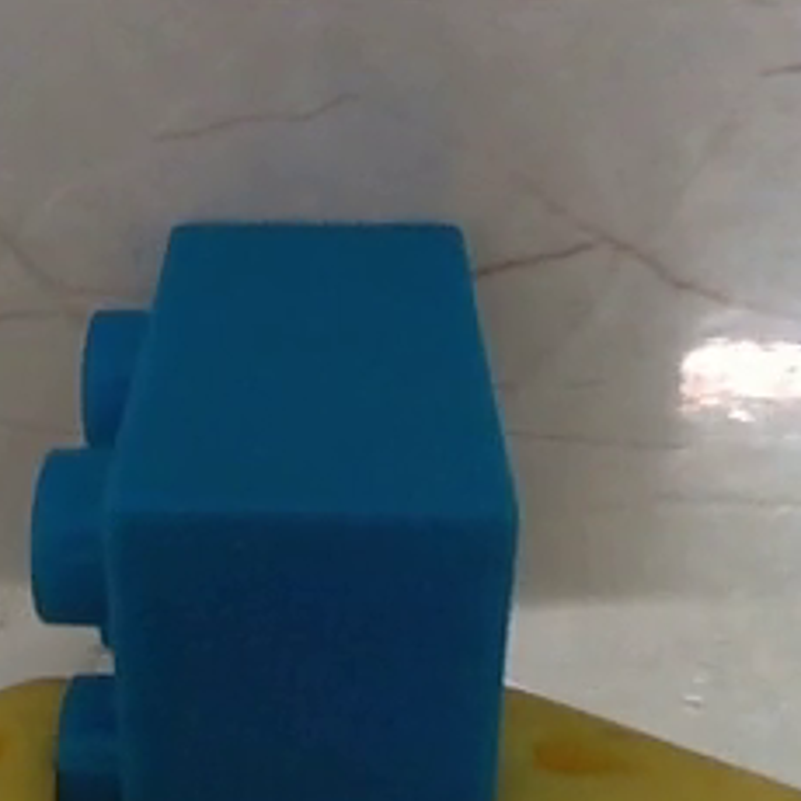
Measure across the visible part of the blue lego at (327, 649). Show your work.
Physical span ~ 1.9 cm
Endpoints: (113, 649), (503, 649)
Apparent span = 503 - 113 = 390 px
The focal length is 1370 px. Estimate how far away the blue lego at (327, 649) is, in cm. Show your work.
Depth = focal length * physical span / apparent span = 1370 * 1.9 / 390 = 6.7 cm
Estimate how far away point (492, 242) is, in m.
0.091
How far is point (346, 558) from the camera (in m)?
0.065
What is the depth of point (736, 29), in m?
0.084
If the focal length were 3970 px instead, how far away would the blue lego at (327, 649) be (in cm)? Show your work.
Depth = focal length * physical span / apparent span = 3970 * 1.9 / 390 = 19.3 cm
